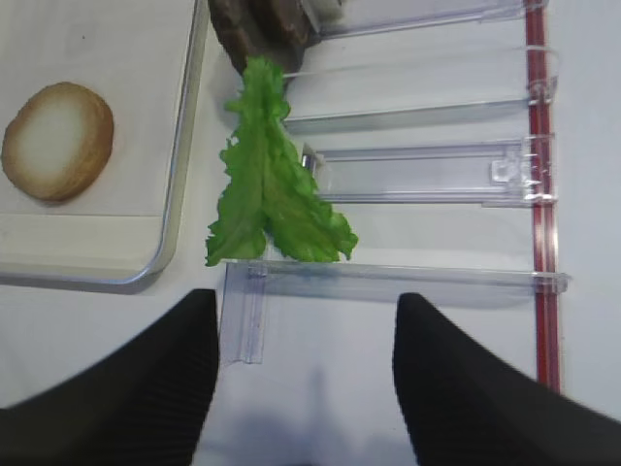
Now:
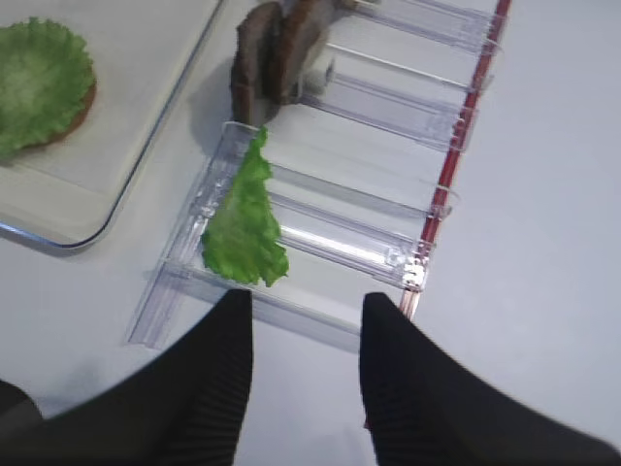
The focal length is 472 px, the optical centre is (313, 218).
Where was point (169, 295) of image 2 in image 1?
[250, 300]
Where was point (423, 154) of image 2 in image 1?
[494, 33]
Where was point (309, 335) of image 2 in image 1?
hidden
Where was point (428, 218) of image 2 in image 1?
[531, 106]
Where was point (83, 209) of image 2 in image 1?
[142, 238]
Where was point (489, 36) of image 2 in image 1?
out of view
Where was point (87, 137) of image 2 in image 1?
[125, 165]
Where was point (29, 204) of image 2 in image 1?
[93, 251]
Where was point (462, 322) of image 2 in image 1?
out of view
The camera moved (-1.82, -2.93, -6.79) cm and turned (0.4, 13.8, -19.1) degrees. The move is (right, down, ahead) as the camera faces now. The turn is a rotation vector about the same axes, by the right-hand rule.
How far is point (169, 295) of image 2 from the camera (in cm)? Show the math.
Match in image 1: (250, 300)
Lens distortion: small
Without the rotation = (250, 300) rotated by (-0.4, -13.8, 19.1) degrees = (104, 263)
Parallax in x = 104 - 169 = -65 px
Pixels from centre = 104 - 313 = -209 px
Depth = (focal length * move right - pixels from centre * move ahead) / parallax = (472 * (-1.82) - (-209) * (-6.79)) / (-65) = (-859.04 - 1419.11) / (-65) = -2278.15 / (-65) = 35.0 cm
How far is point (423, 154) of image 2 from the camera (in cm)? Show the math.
Match in image 1: (494, 33)
Lens distortion: small
Without the rotation = (494, 33) rotated by (-0.4, -13.8, 19.1) degrees = (419, 96)
Parallax in y = 96 - 154 = -58 px
Pixels from centre = 96 - 218 = -122 px
Depth = (focal length * move down - pixels from centre * move ahead) / parallax = (472 * (-2.93) - (-122) * (-6.79)) / (-58) = (-1382.96 - 828.38) / (-58) = -2211.34 / (-58) = 38.1 cm
